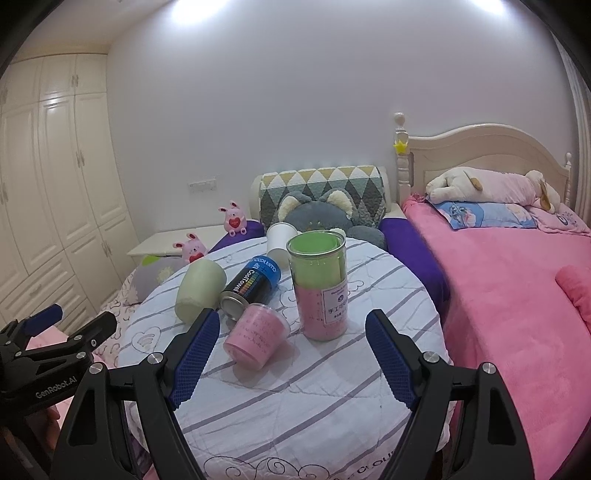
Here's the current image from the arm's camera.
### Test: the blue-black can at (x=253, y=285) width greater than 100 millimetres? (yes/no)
No

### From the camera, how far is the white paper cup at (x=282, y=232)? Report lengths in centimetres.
48.6 centimetres

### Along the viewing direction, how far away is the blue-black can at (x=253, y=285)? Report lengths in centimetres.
33.6 centimetres

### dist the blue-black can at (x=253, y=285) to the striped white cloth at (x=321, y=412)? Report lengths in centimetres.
20.5 centimetres

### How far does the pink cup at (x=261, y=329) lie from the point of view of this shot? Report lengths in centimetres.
25.5 centimetres

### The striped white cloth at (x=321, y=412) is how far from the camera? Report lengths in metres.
0.191 metres

